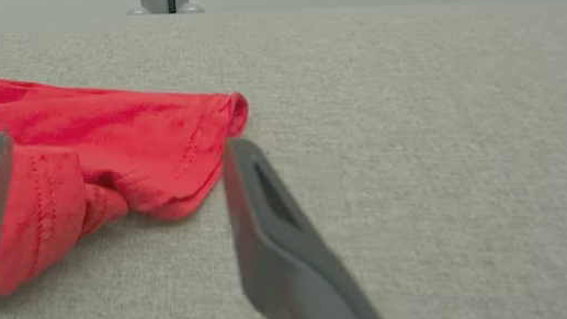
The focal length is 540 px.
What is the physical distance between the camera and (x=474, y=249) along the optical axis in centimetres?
22.2

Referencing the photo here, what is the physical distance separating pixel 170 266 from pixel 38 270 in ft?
0.160

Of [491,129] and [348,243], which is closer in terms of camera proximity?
[348,243]

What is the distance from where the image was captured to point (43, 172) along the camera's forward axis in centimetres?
17.1

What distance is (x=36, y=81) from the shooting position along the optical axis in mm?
296

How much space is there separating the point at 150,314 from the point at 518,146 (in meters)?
0.179

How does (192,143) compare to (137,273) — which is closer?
(137,273)

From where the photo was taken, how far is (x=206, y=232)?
0.700 ft

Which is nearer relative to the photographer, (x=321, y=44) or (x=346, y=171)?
(x=346, y=171)

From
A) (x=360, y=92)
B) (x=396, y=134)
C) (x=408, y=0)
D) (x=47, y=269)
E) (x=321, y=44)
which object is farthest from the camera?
(x=408, y=0)

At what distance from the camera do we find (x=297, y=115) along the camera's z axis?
0.279 metres

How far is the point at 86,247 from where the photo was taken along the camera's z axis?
201mm

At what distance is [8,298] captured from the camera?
0.181m

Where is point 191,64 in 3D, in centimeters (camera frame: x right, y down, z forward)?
(-5.4, -5.7, 32.1)

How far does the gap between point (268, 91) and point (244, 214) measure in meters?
0.210

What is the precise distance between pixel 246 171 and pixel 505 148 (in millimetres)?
199

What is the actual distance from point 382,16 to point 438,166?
0.559 feet

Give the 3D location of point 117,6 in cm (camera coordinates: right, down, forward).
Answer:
(-21.0, -20.2, 67.1)

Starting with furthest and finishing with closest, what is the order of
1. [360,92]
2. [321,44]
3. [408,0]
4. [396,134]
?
[408,0], [321,44], [360,92], [396,134]

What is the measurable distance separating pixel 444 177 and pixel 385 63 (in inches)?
3.98

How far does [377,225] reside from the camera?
22.6 centimetres

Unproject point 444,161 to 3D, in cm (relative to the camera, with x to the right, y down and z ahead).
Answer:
(6.6, 0.0, 25.9)

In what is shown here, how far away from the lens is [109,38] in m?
0.352
